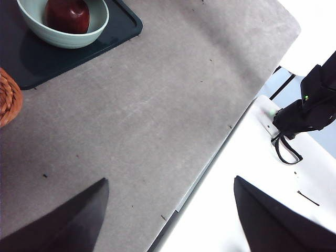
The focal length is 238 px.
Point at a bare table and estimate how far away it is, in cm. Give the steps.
Pixel: (157, 105)
Edge pixels: (72, 69), (205, 164)
Size in the image = √((205 - 72)² + (164 - 69)²) = 163 px
Actual size ≈ 25.9 cm
Depth = focal length × actual size / size in the image = 238 × 25.9 / 163 = 37.8 cm
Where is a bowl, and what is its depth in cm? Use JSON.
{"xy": [63, 31], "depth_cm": 34.8}
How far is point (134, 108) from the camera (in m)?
0.38
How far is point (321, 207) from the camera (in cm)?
47.8
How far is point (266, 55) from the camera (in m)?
0.64
